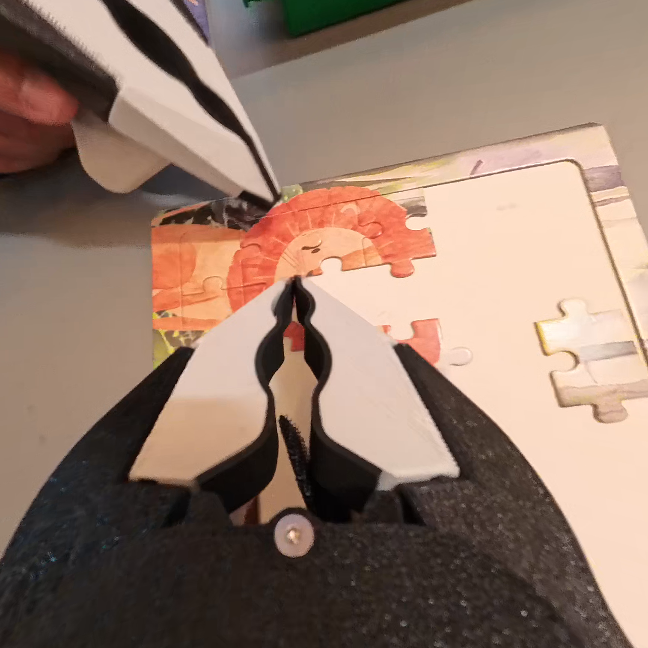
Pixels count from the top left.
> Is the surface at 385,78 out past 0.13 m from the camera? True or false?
True
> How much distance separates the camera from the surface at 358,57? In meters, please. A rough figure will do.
0.18 m, roughly.
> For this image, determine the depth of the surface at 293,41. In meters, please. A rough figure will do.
Looks like 0.19 m.
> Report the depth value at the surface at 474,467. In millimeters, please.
Somewhere near 68 mm.
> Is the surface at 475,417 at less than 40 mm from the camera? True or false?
False
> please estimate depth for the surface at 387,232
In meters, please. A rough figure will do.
Its depth is about 0.16 m.
